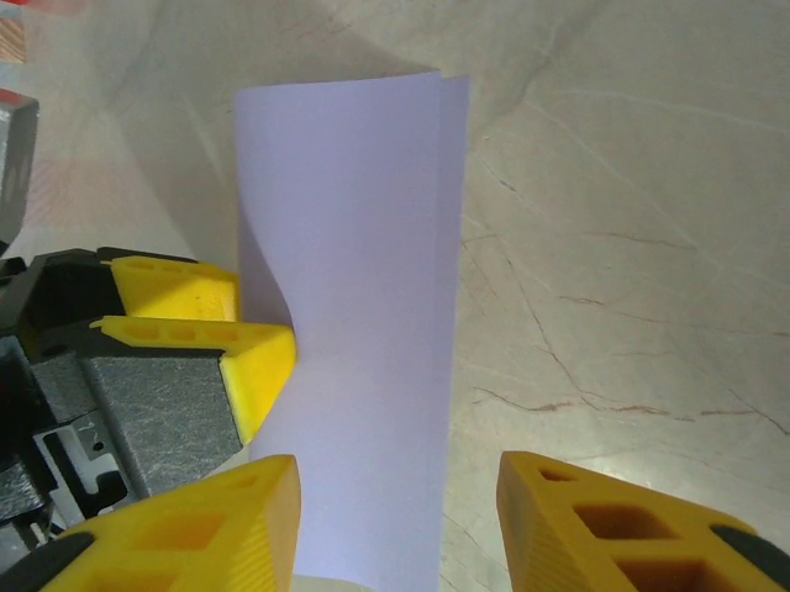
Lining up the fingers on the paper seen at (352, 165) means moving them 1.5 centimeters to the left and 4.0 centimeters up.
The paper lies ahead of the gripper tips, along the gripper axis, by 10.1 centimeters.
